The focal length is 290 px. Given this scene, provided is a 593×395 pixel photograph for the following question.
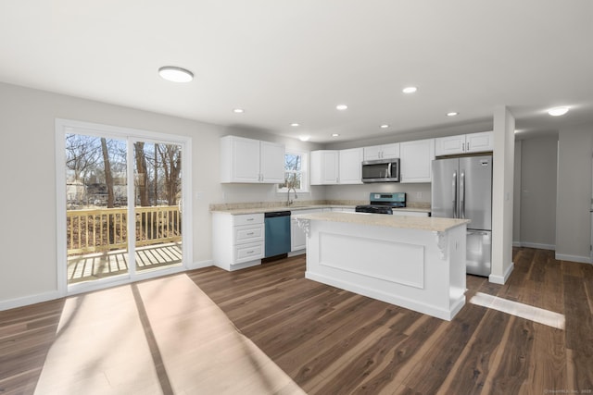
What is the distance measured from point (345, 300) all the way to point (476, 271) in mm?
2184

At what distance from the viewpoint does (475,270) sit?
4.04m

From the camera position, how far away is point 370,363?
202 cm

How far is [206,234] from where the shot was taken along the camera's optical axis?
15.0 feet

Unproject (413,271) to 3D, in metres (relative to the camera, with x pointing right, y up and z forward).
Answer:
(1.18, -0.75, 2.89)

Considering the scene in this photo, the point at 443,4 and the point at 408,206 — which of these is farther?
the point at 408,206

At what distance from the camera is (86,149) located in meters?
3.51

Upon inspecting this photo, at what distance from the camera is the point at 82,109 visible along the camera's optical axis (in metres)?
3.37

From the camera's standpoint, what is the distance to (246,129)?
510 centimetres

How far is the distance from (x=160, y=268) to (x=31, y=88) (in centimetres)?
261

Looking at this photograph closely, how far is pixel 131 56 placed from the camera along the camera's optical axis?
2.31 m

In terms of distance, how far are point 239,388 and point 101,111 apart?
3.49 metres

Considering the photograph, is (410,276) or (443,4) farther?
(410,276)

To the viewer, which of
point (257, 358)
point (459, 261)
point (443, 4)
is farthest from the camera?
point (459, 261)

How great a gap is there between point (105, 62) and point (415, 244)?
3.26 meters

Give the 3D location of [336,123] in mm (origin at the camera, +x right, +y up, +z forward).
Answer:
(660, 1214, 4684)

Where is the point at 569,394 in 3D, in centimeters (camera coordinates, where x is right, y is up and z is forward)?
(161, -117, 169)

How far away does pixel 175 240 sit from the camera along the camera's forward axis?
4.36 meters

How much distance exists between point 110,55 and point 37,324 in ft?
8.15

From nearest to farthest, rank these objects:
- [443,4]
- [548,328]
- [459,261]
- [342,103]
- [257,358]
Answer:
1. [443,4]
2. [257,358]
3. [548,328]
4. [459,261]
5. [342,103]

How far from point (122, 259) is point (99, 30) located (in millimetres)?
3025

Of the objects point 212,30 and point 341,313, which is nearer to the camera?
point 212,30

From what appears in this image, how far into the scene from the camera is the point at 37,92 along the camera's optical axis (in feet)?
10.1
